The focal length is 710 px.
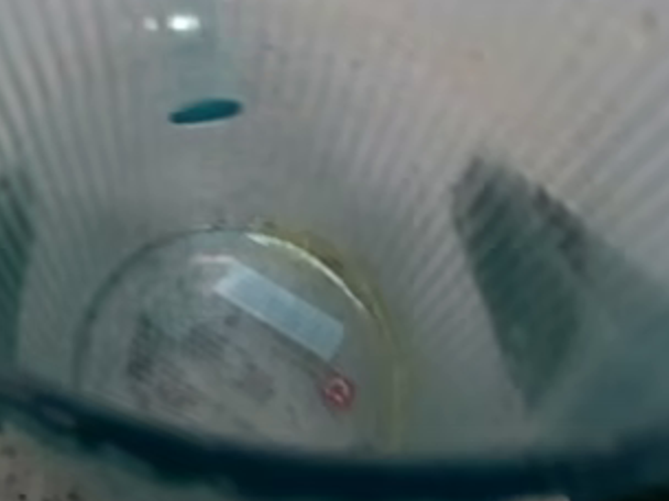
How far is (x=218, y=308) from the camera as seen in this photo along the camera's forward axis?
141 mm

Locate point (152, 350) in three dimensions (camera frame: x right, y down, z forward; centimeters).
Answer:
(-3.5, 2.0, 13.5)

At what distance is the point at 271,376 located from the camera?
13.4 centimetres

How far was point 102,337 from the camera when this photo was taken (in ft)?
0.437

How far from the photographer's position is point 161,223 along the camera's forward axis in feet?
0.475

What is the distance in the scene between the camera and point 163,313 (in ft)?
0.458

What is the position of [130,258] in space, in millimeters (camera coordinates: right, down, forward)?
(-42, 2, 142)

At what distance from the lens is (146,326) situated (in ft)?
0.451

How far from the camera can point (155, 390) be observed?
131 millimetres

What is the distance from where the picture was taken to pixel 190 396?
13.2 cm

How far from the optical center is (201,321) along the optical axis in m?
0.140

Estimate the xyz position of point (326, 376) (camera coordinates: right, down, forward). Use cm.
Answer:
(-0.2, 2.3, 13.4)
